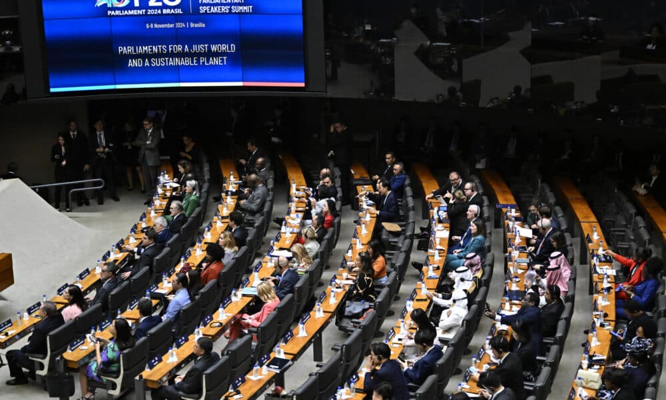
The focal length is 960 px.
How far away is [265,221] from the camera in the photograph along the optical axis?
14.8 meters

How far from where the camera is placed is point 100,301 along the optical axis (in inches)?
477

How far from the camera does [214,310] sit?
12.5 m

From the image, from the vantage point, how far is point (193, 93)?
57.9 ft

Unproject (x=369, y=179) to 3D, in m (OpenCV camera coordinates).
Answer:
(0.65, -0.37, 16.91)

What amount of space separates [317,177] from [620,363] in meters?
8.74

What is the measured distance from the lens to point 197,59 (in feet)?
57.4

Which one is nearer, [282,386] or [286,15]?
[282,386]

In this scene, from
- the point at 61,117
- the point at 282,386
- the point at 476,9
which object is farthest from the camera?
the point at 61,117

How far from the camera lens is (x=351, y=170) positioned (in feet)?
56.4

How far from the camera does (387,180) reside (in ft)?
50.9

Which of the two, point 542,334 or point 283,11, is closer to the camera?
point 542,334

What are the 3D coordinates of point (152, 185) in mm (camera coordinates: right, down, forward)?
(-3443, -285, 18234)

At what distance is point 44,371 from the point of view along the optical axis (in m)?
11.0

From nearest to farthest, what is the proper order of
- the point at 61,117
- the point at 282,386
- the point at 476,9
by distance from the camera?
the point at 282,386, the point at 476,9, the point at 61,117

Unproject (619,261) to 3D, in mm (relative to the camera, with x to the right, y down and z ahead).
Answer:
(3715, 800, 12438)

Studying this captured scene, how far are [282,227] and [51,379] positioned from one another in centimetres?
493

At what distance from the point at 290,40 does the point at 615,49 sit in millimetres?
6027

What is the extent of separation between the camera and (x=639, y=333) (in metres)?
9.94

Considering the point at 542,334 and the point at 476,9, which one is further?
the point at 476,9

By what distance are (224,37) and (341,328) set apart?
7438 millimetres

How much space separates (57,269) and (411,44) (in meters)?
7.07

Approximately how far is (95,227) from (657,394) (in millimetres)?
10340
